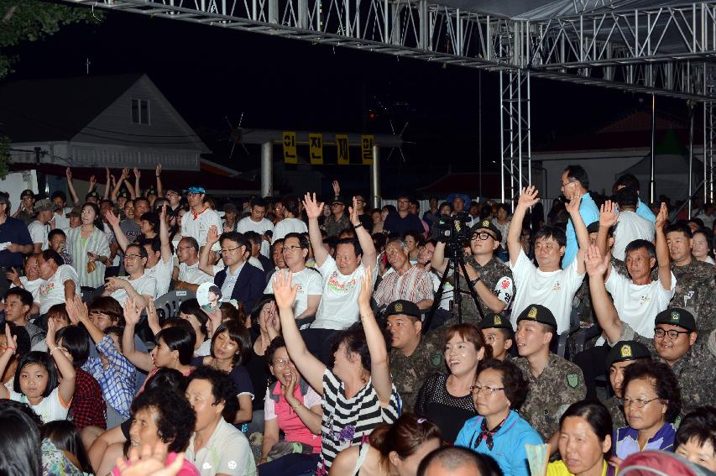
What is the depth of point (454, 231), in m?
7.383
